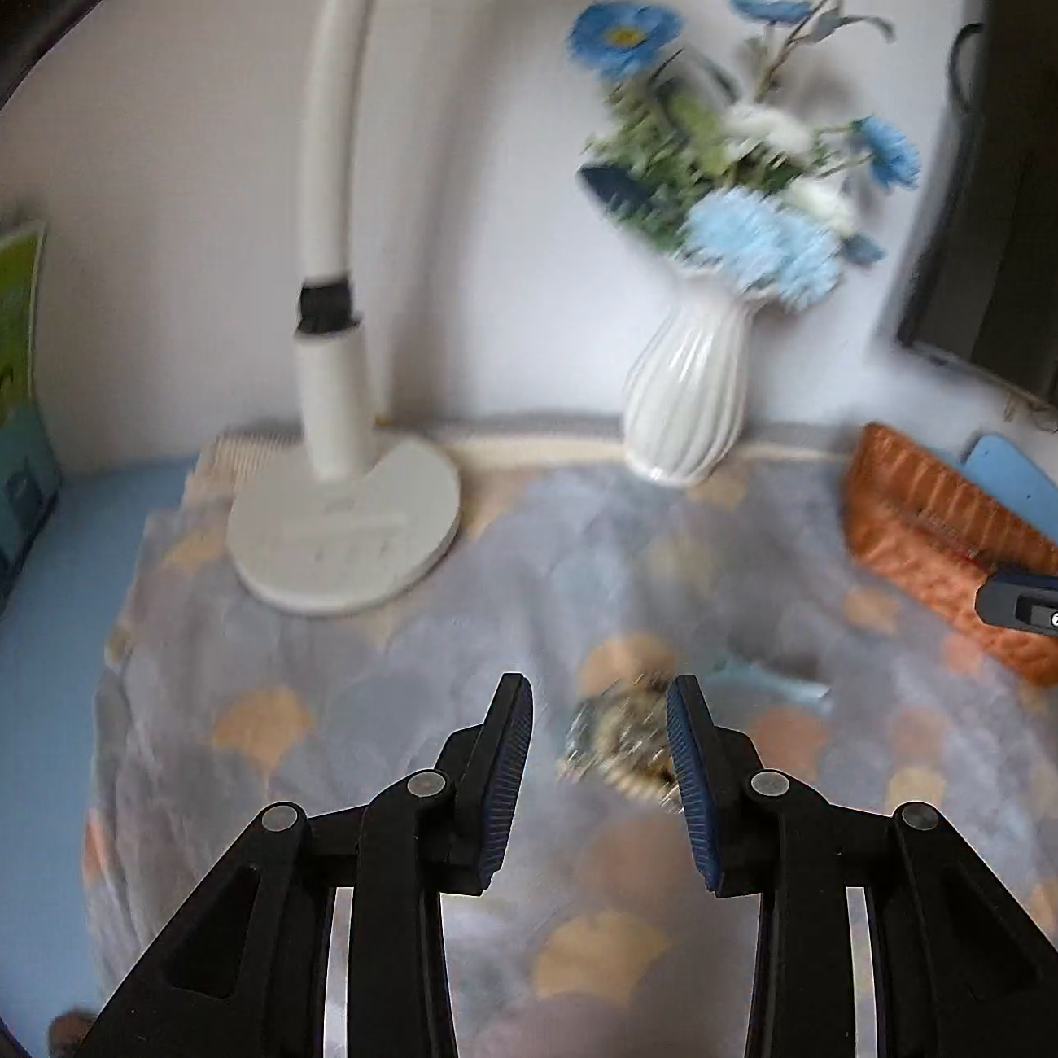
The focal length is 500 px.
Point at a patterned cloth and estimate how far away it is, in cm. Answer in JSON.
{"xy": [579, 578], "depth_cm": 29.9}
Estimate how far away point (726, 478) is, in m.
0.403
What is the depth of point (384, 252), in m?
0.278
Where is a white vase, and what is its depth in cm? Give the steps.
Position in the image: (684, 402)
Edge pixels: (633, 367), (747, 390)
Apparent size = sqrt((747 - 633)^2 + (390 - 367)^2) = 116 px
Actual size: about 8.1 cm
Distance from the camera = focal length * actual size / apparent size = 500 * 8.1 / 116 = 34.9 cm
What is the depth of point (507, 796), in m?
0.085
